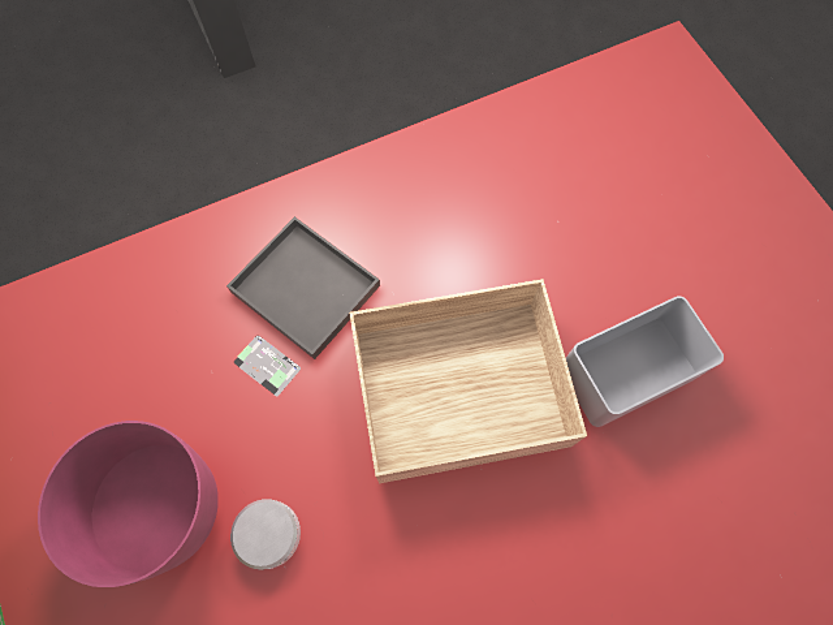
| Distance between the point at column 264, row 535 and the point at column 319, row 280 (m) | 0.372 |
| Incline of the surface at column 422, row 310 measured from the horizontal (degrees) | 90 |
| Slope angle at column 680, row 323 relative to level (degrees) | 90 |
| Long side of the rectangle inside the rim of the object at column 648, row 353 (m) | 0.173 |
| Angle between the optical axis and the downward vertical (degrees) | 21 |
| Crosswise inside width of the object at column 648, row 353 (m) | 0.100 |
